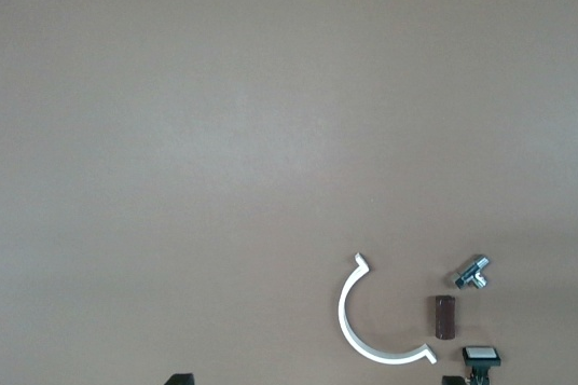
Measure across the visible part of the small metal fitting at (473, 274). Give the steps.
Real span ≈ 4.2 cm
Endpoints: (465, 264), (484, 286)
Span in pixels = √((484 - 465)² + (286 - 264)²) = 29 px
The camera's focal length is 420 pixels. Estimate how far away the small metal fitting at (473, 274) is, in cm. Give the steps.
Depth = focal length · real span / span in pixels = 420 · 4.2 / 29 = 60.8 cm
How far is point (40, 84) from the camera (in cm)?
64.0
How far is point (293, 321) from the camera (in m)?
0.662
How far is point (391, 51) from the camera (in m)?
0.588
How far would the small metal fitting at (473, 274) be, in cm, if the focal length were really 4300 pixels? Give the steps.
Depth = focal length · real span / span in pixels = 4300 · 4.2 / 29 = 622.8 cm
